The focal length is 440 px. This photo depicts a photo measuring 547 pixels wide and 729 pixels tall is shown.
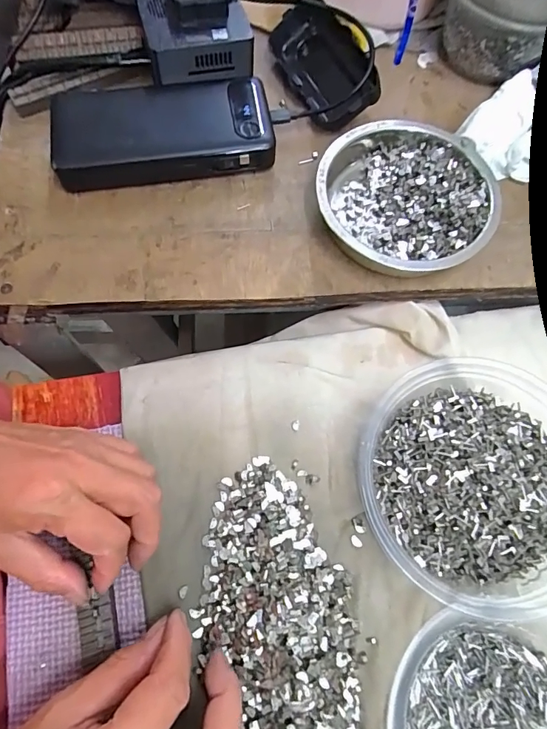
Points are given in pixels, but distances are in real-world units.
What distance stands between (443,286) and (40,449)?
26.5 cm

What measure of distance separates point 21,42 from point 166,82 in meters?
0.127

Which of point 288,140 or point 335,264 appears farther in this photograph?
point 288,140

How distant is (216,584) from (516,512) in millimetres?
171

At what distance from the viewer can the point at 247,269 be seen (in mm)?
301

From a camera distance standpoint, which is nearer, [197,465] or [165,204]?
[197,465]

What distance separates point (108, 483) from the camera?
8.85 inches

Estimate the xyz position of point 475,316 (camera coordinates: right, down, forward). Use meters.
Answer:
(0.155, -0.037, 0.337)

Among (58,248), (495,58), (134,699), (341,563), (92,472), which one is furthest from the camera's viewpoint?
(495,58)

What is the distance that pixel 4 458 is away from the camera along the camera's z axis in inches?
8.44

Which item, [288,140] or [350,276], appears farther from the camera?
[288,140]

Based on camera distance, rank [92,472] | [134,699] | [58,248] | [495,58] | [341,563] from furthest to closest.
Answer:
1. [495,58]
2. [58,248]
3. [341,563]
4. [92,472]
5. [134,699]

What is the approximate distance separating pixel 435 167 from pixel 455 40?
0.123m

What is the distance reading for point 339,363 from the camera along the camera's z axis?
31.2cm

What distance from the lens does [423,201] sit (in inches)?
12.03

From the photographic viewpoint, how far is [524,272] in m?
0.306

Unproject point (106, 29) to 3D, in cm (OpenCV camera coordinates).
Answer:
(-13.3, -26.7, 35.1)

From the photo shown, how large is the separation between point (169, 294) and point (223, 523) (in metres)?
0.149

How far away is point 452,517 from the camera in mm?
237

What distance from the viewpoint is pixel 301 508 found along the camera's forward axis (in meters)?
0.269

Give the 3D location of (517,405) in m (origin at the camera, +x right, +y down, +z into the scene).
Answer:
(0.148, 0.025, 0.267)

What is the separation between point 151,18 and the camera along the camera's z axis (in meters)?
0.314

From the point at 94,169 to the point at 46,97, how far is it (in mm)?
94
